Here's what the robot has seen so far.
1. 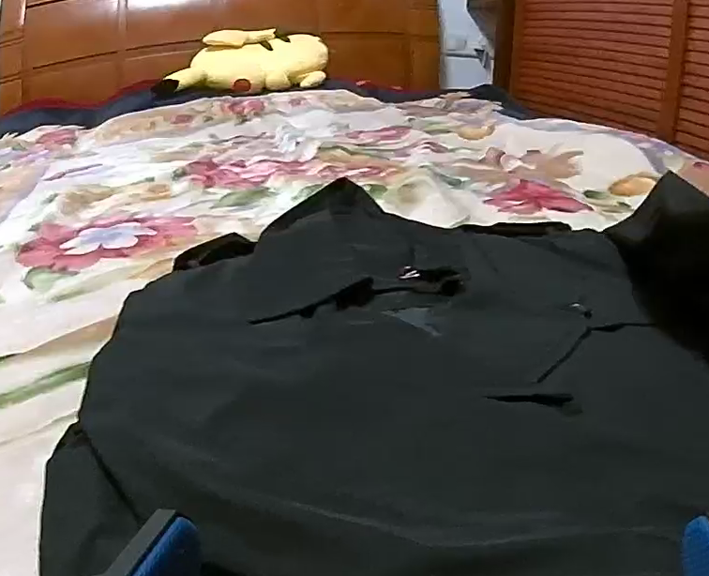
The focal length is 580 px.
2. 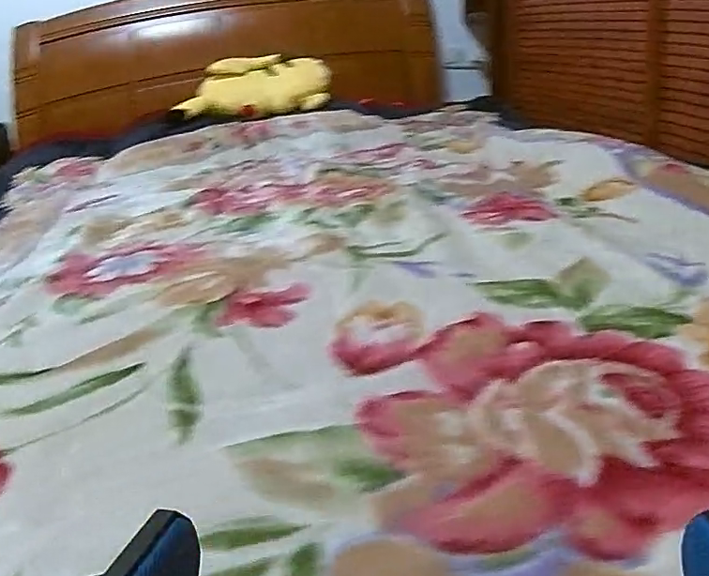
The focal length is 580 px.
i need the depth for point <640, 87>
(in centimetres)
around 109.4 cm

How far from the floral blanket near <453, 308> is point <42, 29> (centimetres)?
around 178.2 cm

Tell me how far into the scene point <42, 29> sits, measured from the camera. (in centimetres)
around 156.7 cm

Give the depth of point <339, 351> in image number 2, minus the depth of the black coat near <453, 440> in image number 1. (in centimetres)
18.7 cm

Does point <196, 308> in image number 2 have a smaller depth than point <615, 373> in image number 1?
no

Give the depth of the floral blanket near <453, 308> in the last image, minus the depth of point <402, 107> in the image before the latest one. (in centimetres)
-95.3 cm

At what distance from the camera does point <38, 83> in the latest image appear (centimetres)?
around 159.9 cm

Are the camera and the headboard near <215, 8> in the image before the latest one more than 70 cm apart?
yes

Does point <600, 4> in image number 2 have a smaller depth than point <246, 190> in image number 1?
no

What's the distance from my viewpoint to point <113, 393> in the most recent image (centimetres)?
around 42.1 cm

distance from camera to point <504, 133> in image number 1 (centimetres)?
around 103.3 cm

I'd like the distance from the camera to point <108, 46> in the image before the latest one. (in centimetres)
around 154.5 cm

